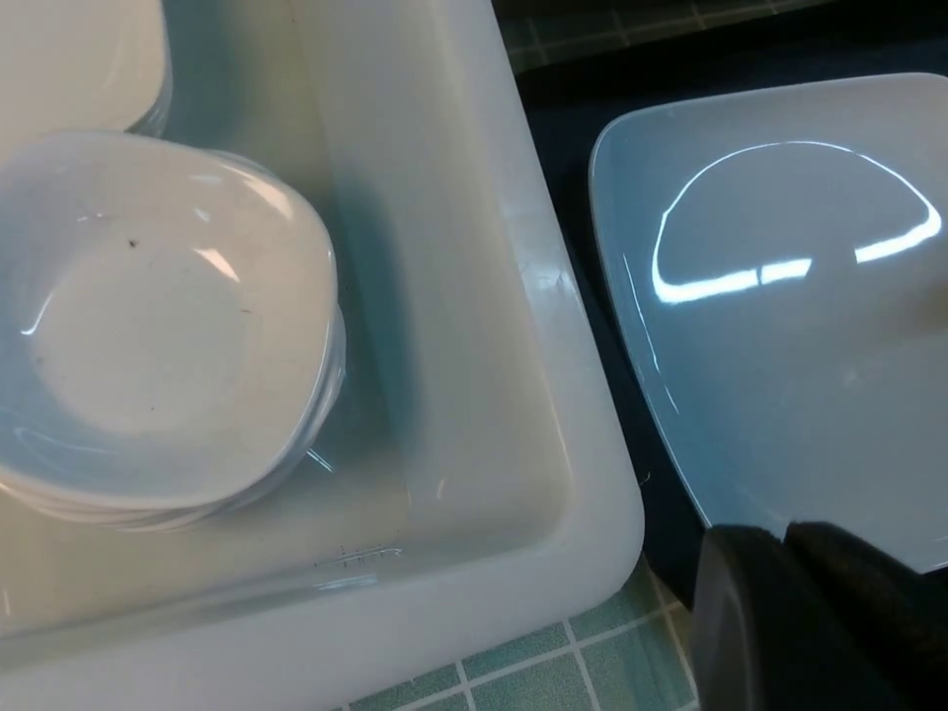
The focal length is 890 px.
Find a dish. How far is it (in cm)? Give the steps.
Position in the image: (122, 342)
Edge pixels: (84, 506), (174, 145)
Size in the image = √((174 - 84)² + (506 - 145)²) = 372 px
Real size ≈ 12.3 cm
Depth = focal length × real size / size in the image = 890 × 12.3 / 372 = 29.4 cm
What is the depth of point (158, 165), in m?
0.304
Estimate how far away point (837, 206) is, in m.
0.462
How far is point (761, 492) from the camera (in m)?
0.404
